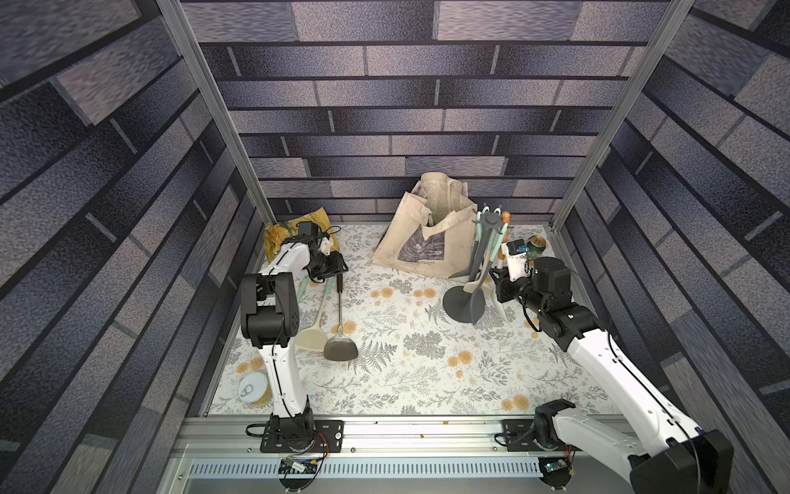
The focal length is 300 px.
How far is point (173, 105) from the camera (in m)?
0.73
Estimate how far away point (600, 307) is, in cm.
100.8
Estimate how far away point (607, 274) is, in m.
0.97
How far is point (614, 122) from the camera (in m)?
0.91
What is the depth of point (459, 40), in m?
0.78
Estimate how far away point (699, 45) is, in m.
0.67
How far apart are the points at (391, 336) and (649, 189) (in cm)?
83.2
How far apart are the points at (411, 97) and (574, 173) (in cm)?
66.2
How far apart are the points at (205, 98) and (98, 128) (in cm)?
37.1
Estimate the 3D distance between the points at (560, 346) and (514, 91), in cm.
72.7
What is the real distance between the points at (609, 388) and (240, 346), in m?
0.93
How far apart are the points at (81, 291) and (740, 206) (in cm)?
123.1
